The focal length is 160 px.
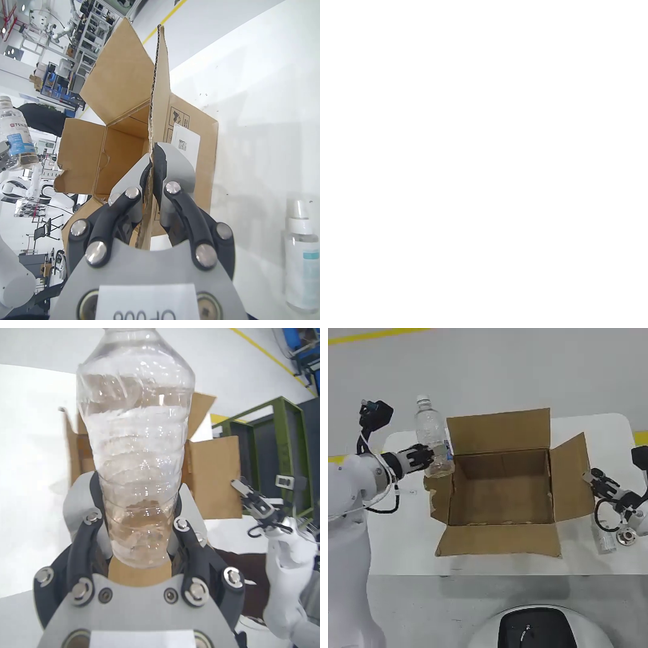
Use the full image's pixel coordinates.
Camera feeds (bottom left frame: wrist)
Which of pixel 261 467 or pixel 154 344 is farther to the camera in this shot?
pixel 261 467

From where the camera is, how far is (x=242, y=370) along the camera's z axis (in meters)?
2.276

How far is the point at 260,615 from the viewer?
739mm

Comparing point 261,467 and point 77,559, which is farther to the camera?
point 261,467

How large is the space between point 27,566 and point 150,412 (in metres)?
0.485

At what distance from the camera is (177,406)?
84 millimetres

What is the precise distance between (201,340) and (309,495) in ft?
6.750

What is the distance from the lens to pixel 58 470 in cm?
39.3

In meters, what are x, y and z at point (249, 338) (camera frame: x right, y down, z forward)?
(1.519, -2.499, 2.515)

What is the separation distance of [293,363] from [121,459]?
18.553ft

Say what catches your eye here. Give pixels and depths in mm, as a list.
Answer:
- bottle [136, 444]: 85 mm

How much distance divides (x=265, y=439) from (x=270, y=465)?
20.7 centimetres

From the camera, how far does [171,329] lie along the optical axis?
61.93 inches

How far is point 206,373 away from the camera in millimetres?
1818

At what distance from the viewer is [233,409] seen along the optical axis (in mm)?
2031

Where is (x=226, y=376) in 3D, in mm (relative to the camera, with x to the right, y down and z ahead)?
(861, -1446, 2030)

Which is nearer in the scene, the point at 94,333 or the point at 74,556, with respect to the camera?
the point at 74,556

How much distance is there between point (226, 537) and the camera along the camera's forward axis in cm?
185.8
